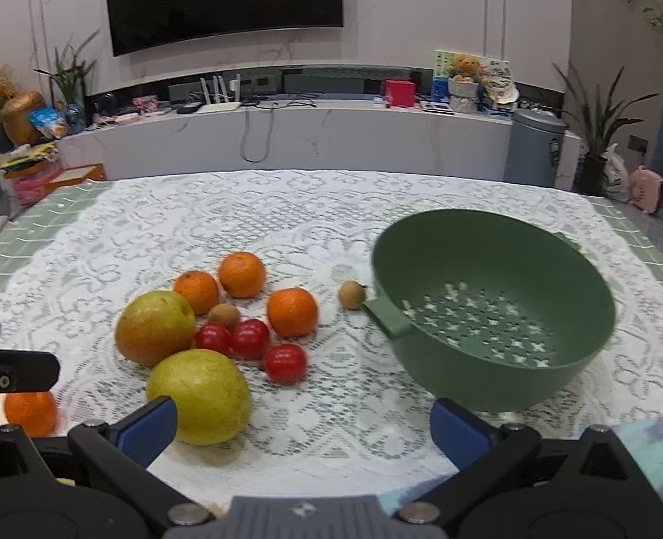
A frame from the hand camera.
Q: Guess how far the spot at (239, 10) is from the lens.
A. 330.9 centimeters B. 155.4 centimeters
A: B
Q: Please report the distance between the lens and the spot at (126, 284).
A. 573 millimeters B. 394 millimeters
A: B
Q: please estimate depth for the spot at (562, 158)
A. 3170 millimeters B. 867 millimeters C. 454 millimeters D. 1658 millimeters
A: D
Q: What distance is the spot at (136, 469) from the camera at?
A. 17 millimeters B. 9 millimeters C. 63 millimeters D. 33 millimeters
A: C
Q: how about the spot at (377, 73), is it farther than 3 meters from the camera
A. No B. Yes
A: A
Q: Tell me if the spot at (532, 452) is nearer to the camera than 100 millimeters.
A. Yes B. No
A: A
